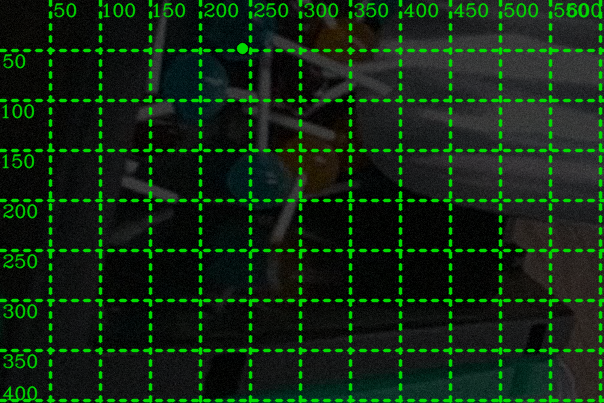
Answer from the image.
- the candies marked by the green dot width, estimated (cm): 1.5
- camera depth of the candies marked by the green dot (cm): 22.8
